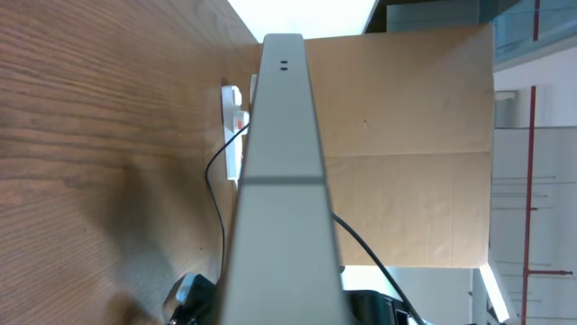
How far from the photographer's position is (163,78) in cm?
39.6

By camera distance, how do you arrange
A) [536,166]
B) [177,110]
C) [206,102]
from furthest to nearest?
[536,166] → [206,102] → [177,110]

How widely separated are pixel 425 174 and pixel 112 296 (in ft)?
3.190

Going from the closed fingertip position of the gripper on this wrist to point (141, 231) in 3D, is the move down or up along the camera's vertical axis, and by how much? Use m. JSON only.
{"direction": "down", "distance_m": 0.046}

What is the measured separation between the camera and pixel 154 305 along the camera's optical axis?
362 mm

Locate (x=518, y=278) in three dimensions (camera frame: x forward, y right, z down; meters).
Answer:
(3.060, 2.407, 1.219)

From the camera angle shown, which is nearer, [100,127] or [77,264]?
[77,264]

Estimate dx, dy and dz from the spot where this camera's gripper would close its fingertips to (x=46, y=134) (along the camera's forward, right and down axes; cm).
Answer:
(12.8, -18.8, -5.5)

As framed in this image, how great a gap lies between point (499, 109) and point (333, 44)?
9.838 ft

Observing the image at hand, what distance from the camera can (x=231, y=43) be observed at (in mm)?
712

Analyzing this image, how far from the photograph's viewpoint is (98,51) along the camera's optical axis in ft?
0.917

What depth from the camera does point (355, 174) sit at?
3.411 feet

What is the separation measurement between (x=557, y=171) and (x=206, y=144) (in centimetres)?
358.8

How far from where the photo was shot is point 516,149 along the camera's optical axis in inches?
114.83

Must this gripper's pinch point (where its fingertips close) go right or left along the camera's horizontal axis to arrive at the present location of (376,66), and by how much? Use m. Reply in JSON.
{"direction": "right", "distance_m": 0.286}

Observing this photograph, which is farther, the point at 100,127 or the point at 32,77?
the point at 100,127

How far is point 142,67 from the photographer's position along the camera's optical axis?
35.0 cm

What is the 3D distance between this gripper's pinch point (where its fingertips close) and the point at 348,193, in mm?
982

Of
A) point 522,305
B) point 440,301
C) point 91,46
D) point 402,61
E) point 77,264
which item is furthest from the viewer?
point 440,301

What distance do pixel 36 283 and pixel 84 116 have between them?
0.138m

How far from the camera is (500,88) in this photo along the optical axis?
9.645 feet

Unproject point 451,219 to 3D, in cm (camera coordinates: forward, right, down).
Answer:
(102.6, 56.4, 20.0)

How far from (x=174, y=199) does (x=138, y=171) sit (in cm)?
9.2

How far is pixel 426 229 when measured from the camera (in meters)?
1.041

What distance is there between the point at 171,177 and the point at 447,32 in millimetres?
958

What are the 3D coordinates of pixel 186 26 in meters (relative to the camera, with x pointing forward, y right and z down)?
(0.470, -0.170, -0.220)
